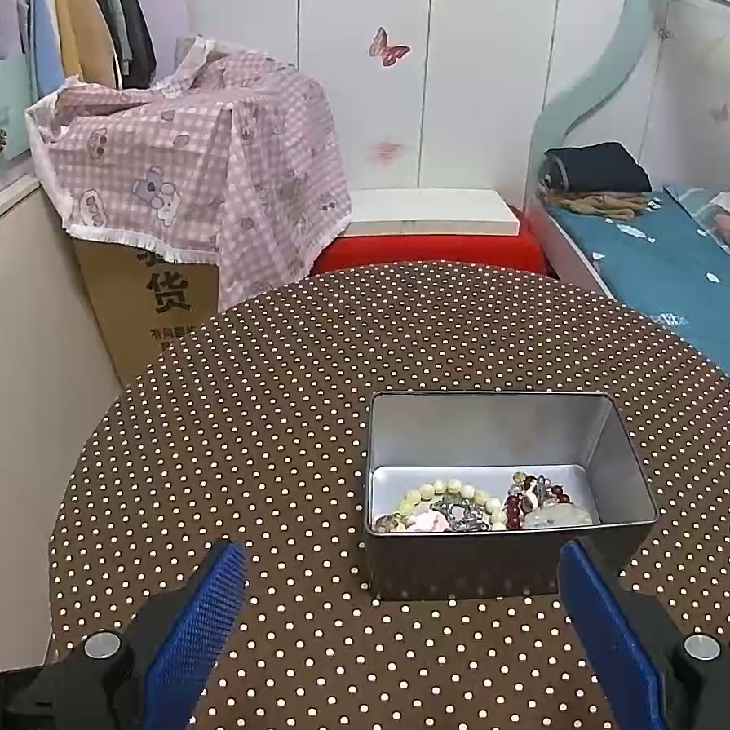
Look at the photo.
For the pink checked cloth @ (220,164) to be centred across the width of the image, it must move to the right.
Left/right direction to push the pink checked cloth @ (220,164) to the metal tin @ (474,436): right.
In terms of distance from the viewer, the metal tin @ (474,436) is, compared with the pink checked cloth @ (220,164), closer.
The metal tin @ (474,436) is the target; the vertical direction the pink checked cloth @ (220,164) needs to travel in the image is down.
